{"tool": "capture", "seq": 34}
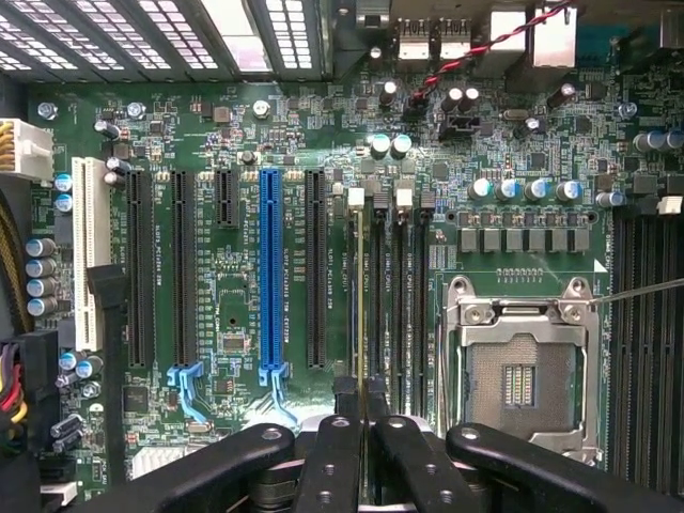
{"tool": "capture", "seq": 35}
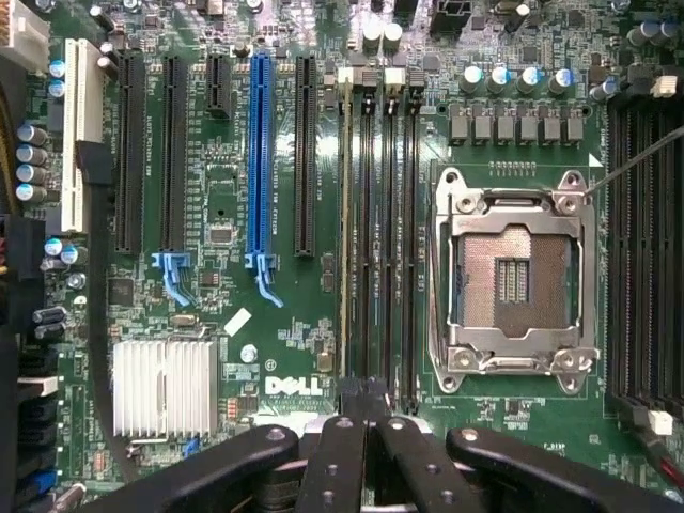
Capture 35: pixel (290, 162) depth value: 8 inches
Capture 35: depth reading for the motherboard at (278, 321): 8 inches
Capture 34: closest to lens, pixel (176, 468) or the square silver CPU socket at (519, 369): Pixel (176, 468)
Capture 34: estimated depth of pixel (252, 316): 8 inches
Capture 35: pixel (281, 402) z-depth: 8 inches
